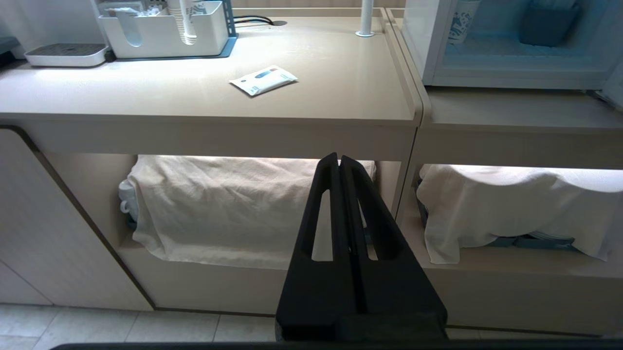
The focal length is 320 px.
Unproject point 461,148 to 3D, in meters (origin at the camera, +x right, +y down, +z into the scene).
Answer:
(0.292, -0.058, 0.609)

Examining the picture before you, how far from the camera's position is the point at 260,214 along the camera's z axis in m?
0.921

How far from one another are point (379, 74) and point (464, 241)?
55.2 cm

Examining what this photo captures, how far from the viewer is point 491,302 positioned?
3.310 feet

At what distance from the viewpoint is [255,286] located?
1.044 metres

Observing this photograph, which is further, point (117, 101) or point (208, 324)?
point (208, 324)

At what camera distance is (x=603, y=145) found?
0.578 meters

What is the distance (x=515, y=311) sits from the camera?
1.040m

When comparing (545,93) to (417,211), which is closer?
(545,93)

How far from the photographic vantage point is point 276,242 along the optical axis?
945 millimetres

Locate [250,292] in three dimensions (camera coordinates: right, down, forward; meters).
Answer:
(-0.204, 0.387, 1.074)

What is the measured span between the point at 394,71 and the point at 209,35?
468mm

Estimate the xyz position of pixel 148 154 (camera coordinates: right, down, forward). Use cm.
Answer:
(-34.8, -5.3, 67.6)

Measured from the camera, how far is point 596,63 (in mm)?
616

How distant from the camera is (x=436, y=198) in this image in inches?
36.95

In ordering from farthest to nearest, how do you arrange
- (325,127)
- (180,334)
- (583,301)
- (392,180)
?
(180,334) > (583,301) > (392,180) > (325,127)

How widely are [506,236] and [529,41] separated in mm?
522

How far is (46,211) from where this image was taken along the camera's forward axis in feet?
2.726

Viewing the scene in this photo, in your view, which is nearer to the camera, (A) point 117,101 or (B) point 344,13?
(A) point 117,101

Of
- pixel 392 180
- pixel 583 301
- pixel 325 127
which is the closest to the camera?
pixel 325 127

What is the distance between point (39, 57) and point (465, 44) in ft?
3.382

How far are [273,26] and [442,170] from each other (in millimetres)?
699

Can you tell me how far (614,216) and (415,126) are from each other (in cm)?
66.6
